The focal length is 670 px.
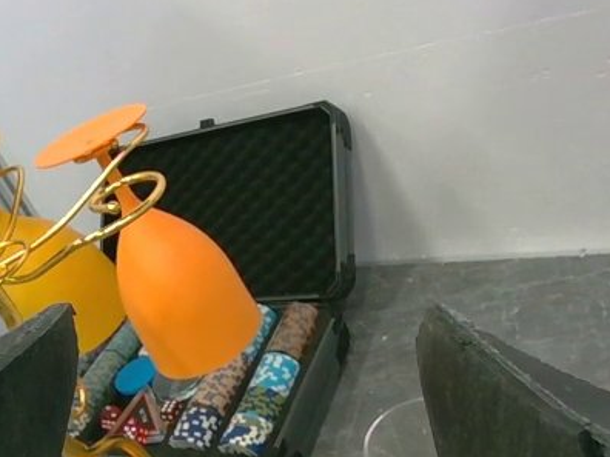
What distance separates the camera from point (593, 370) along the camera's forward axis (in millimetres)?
565

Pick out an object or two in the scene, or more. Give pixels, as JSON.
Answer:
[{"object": "orange glass", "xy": [177, 276]}]

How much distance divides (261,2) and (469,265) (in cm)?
35.8

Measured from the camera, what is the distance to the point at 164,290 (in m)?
0.41

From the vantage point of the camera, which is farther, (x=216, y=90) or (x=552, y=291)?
(x=216, y=90)

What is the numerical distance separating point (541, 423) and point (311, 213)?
2.067ft

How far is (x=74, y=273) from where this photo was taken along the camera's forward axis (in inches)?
17.50

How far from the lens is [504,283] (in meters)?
0.69

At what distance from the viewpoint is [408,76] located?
688 millimetres

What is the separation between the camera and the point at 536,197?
708mm

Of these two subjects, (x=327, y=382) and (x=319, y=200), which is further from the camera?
(x=319, y=200)

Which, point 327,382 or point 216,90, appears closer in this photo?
point 327,382

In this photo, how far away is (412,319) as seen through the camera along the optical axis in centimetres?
69.3

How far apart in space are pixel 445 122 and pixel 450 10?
0.12 metres

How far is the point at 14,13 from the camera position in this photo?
821 mm

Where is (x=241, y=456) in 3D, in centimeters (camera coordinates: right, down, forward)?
(-5.3, 18.6, 53.7)

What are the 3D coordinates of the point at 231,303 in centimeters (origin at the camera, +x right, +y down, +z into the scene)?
(-4.9, 5.0, 43.5)

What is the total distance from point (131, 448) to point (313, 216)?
0.35 m
